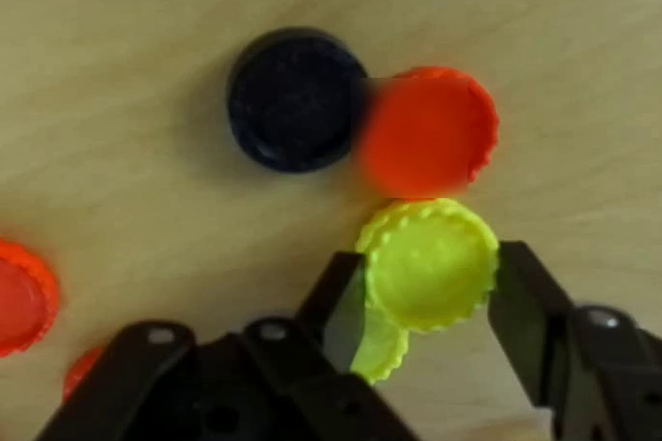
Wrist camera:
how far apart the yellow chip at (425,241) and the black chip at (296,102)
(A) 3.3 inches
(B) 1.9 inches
(B) 1.9 inches
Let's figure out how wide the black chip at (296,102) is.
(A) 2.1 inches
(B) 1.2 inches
(B) 1.2 inches
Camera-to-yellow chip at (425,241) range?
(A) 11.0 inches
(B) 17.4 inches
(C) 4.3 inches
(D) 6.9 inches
(D) 6.9 inches
